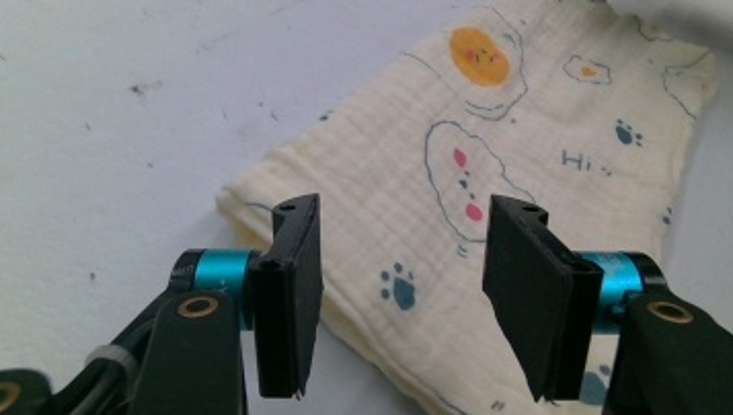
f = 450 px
Of the spot at (x=481, y=407) and the cloth @ (x=502, y=136), the more remote from the camera is the cloth @ (x=502, y=136).
Seen from the camera, the spot at (x=549, y=130) lies at a depth of 0.226 m.
The scene depth at the spot at (x=395, y=111) is 0.180 m.
Checking the spot at (x=155, y=27) against the spot at (x=364, y=91), the farther from the camera turns out to be the spot at (x=155, y=27).
Looking through the camera, the spot at (x=103, y=130) is about 0.172 m away.
The real-world distance between the spot at (x=103, y=130) and the cloth @ (x=502, y=136) is approximately 0.172 m.
From the spot at (x=395, y=111) to the spot at (x=364, y=91) it is 0.015 m.
In the real scene, the spot at (x=549, y=130) and the spot at (x=481, y=407) are separated by 0.146 m, point to point.
